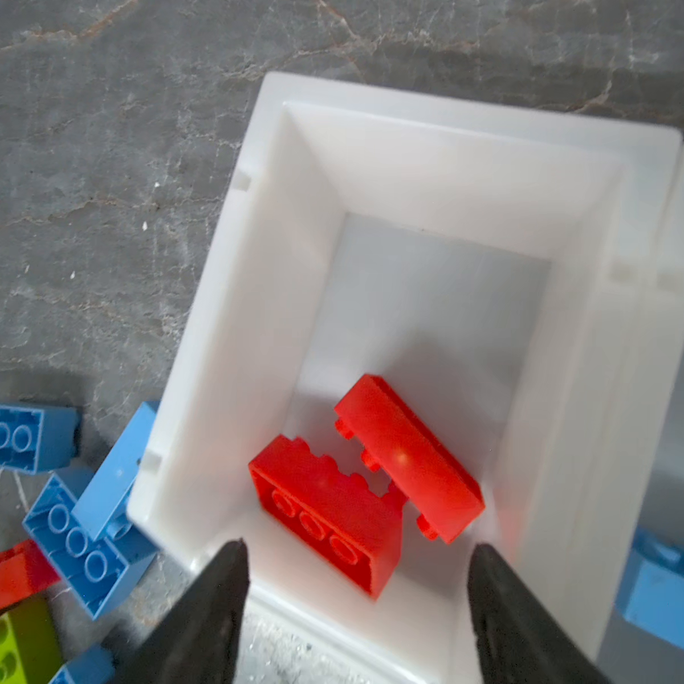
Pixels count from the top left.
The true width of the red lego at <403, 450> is 0.022 m.
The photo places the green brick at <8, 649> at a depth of 0.199 m.
